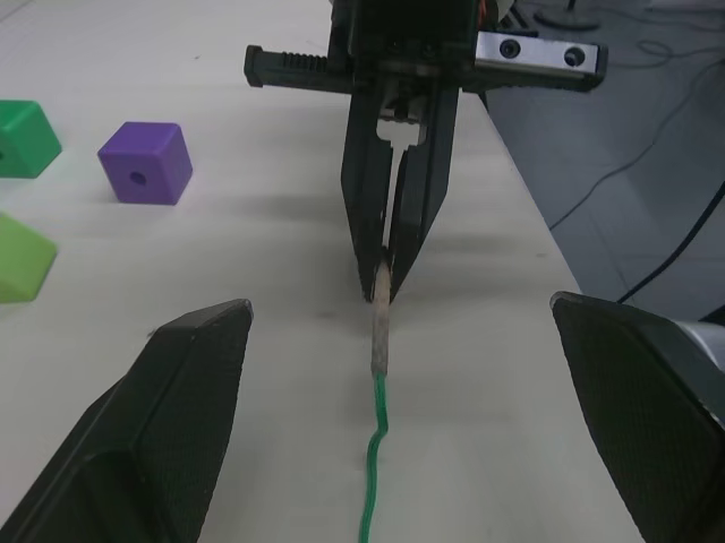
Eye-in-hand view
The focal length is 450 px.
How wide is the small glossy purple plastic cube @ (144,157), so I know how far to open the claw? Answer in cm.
4.0 cm

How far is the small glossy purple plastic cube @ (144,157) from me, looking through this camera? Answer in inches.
7.9 in

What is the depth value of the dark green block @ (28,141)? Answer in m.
0.226 m

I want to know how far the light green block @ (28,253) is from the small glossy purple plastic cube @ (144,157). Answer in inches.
2.4 in

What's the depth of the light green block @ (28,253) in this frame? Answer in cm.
17.8 cm

